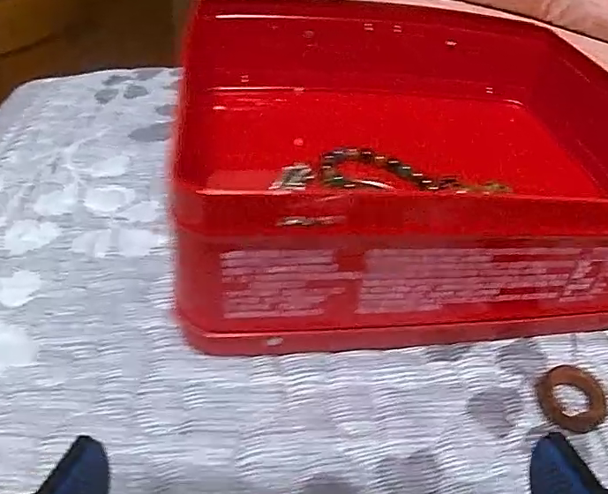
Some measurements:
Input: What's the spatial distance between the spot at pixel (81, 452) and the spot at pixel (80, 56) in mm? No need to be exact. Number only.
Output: 1819
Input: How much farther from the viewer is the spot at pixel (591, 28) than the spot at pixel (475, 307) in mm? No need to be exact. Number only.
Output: 618
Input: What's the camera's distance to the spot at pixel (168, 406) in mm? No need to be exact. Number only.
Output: 169
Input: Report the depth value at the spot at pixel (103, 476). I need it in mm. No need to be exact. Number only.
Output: 104
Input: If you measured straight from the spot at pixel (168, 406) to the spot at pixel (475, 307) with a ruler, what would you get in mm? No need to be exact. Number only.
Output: 112
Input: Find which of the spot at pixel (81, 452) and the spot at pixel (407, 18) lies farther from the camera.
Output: spot at pixel (407, 18)
